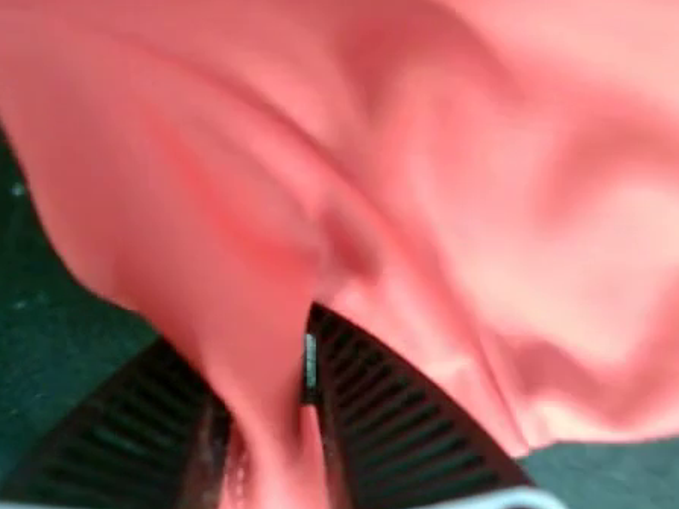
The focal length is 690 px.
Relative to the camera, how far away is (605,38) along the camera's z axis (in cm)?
12.5

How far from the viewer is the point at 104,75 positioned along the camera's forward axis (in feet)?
0.41

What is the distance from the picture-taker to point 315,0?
0.404 feet

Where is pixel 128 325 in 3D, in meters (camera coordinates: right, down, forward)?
(-0.053, 0.018, 0.172)

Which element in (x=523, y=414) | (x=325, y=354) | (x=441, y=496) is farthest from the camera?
(x=523, y=414)

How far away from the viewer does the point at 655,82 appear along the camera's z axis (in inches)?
5.07

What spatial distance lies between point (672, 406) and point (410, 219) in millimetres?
71

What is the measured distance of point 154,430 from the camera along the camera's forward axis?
95 mm

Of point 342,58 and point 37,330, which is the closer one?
point 342,58

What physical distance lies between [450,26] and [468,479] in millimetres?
78

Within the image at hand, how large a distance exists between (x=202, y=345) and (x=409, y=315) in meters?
0.05

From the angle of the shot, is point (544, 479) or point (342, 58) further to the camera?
point (544, 479)

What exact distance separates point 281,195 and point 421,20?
42 mm

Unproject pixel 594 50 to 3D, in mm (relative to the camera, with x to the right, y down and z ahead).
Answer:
(46, -37, 126)

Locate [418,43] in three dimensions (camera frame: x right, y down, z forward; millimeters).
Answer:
(15, -39, 126)

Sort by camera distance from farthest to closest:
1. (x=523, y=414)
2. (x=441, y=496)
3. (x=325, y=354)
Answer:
(x=523, y=414), (x=325, y=354), (x=441, y=496)

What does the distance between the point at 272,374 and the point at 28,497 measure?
0.05 metres

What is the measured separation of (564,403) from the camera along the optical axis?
0.16 metres

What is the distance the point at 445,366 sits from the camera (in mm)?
154

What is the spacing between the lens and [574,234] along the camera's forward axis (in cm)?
14.3

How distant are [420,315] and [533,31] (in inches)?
2.41

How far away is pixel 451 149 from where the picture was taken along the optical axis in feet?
0.44

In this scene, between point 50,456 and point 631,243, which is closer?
point 50,456
